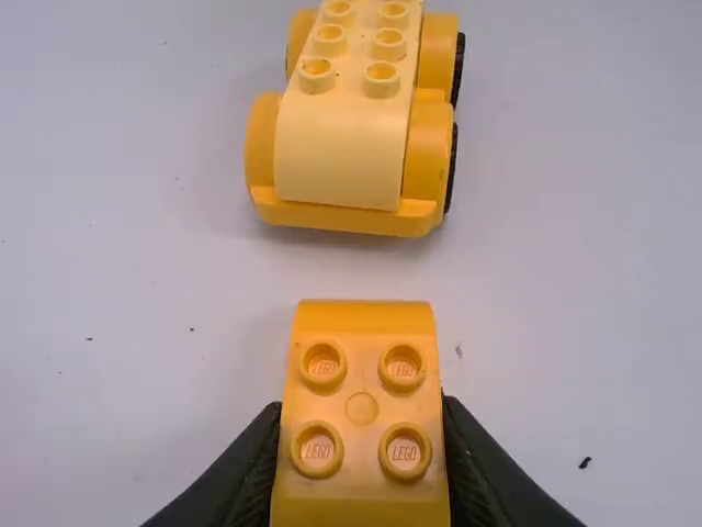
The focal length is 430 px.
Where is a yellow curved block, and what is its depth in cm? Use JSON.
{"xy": [362, 461], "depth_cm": 8.2}
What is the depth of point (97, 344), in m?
0.12
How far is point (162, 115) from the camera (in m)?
0.17
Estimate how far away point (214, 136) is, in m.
0.16
